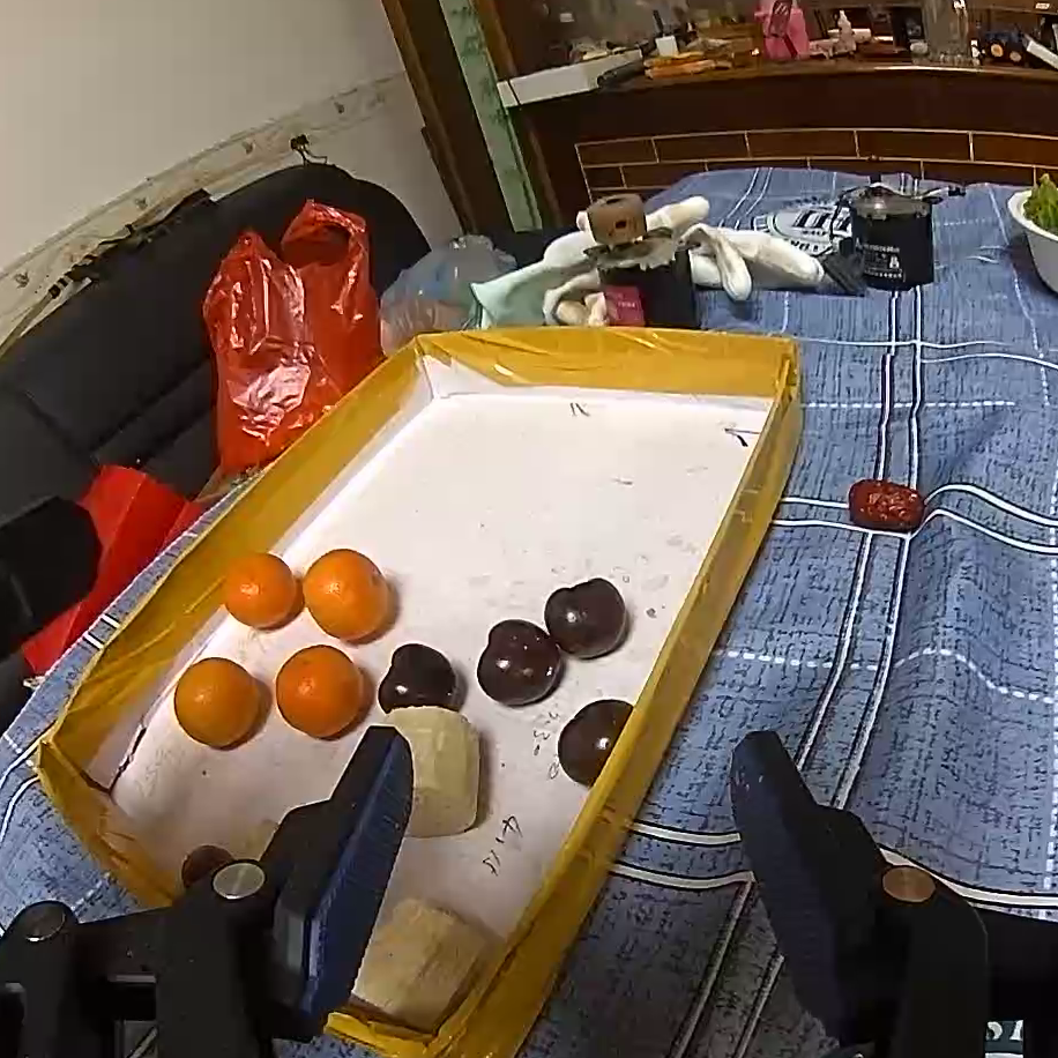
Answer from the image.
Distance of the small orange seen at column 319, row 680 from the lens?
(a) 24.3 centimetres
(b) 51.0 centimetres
a
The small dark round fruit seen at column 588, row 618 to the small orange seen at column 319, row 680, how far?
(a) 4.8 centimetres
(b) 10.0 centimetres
b
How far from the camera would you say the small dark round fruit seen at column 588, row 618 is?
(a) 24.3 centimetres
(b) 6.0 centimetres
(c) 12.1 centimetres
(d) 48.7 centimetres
a
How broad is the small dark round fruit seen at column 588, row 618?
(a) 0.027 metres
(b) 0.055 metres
a
